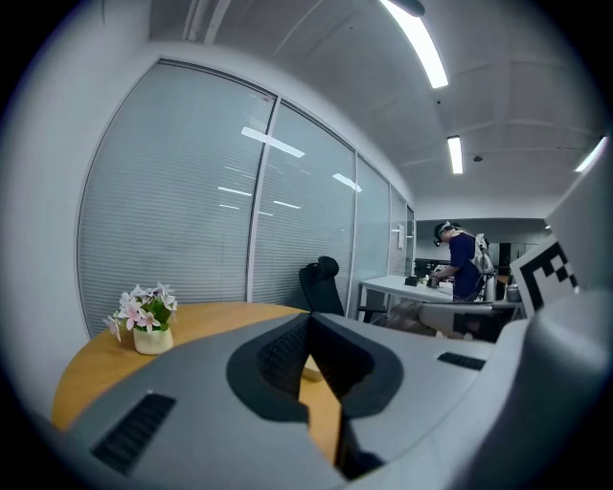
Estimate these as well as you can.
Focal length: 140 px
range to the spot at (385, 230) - 2075 mm
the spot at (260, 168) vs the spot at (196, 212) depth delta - 201 mm
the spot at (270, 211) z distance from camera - 958 mm
